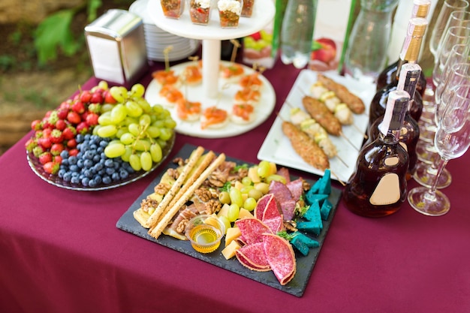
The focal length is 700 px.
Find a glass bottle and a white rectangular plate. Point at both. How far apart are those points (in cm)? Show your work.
Glass bottle: pixel (381, 167), depth ≈ 115.0 cm
White rectangular plate: pixel (344, 149), depth ≈ 135.0 cm
Difference across the image ≈ 4.1 cm
Depth difference = 135.0 - 115.0 = 20.0 cm
Total distance = √(difference across the image² + depth difference²) = √(4.1² + 20.0²) = 20.4 cm
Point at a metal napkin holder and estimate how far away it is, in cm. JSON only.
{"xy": [117, 46], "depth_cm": 142.0}
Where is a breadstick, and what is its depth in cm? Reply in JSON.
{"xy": [185, 197], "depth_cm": 120.0}
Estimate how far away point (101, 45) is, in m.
1.432
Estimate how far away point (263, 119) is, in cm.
141.3
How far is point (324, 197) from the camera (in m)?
1.206
